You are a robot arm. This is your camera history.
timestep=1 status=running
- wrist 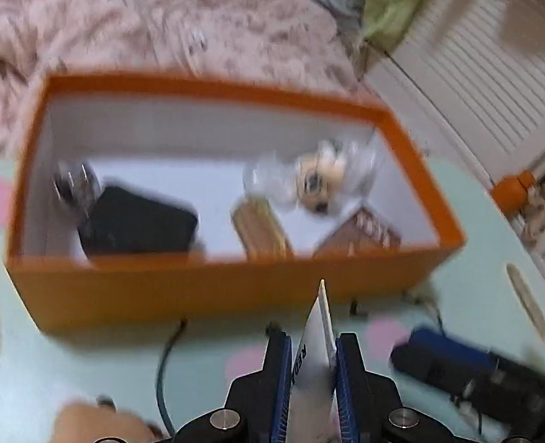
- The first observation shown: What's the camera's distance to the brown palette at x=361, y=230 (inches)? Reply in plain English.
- The camera is 10.0 inches from the brown palette at x=361, y=230.
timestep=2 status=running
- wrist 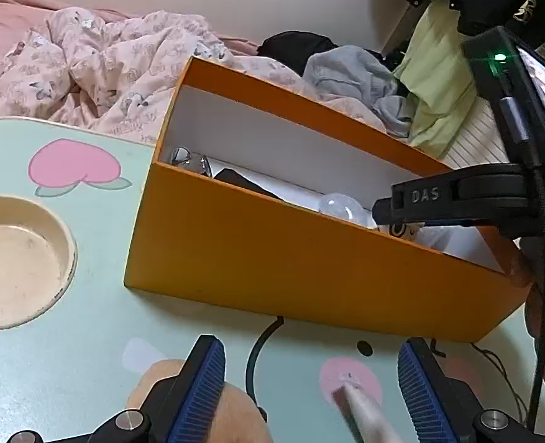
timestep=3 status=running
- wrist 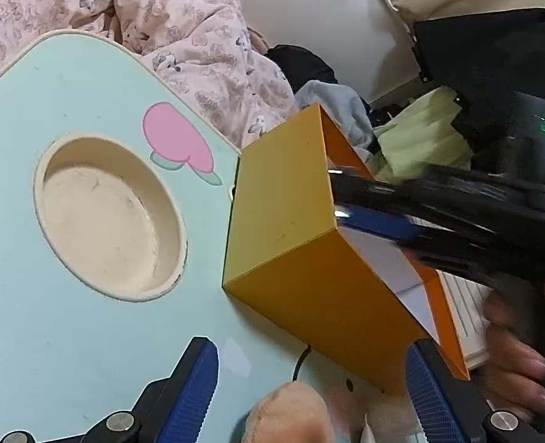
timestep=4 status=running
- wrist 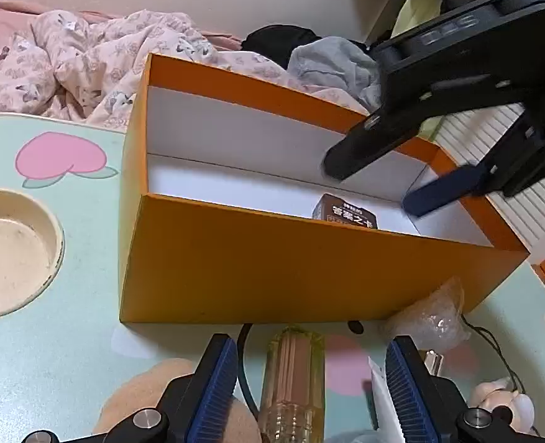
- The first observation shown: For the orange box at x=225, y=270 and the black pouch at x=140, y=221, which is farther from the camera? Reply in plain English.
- The black pouch is farther.
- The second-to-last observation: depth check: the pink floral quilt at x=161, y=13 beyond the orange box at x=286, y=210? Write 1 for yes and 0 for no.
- 1
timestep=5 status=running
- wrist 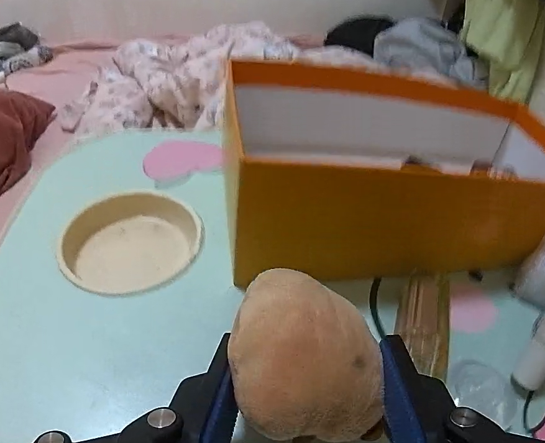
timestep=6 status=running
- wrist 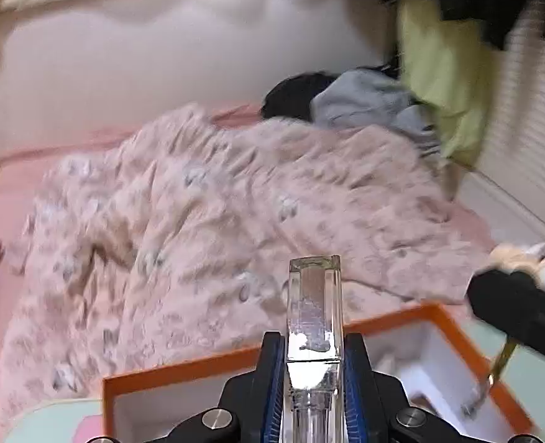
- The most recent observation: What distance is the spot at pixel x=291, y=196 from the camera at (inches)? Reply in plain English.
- 32.3 inches from the camera.
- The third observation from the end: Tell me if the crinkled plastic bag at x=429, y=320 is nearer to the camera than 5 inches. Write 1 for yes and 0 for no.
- 0
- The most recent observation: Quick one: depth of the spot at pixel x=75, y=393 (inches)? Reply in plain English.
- 18.7 inches.
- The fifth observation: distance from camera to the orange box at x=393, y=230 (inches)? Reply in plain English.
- I'd estimate 6.6 inches.
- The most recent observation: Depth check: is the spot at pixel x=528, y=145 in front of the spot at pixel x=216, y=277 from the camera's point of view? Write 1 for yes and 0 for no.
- 0
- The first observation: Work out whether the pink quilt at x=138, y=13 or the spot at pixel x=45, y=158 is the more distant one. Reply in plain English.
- The pink quilt at x=138, y=13.
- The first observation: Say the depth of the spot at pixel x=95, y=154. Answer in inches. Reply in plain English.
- The depth is 9.4 inches.
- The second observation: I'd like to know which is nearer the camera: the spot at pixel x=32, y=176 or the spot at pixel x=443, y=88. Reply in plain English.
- The spot at pixel x=32, y=176 is closer.
